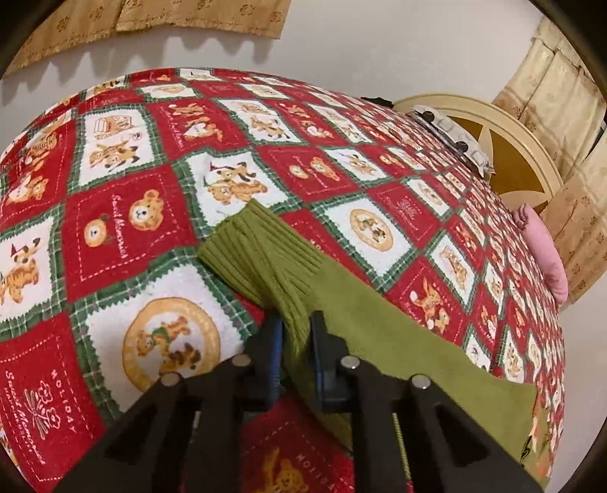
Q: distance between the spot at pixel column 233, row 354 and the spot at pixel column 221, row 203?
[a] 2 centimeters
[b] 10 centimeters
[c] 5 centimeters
[b] 10 centimeters
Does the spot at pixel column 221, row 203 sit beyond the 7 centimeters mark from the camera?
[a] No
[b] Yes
[b] Yes
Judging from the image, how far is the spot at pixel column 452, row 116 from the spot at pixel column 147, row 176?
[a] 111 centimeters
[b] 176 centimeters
[b] 176 centimeters
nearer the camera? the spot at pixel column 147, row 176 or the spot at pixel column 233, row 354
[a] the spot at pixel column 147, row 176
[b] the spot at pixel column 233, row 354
[b] the spot at pixel column 233, row 354
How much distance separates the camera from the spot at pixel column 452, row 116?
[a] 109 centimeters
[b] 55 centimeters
[a] 109 centimeters
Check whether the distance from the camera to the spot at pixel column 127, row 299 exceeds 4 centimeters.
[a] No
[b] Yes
[b] Yes
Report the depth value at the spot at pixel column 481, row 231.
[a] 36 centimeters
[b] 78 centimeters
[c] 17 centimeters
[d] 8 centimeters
[a] 36 centimeters
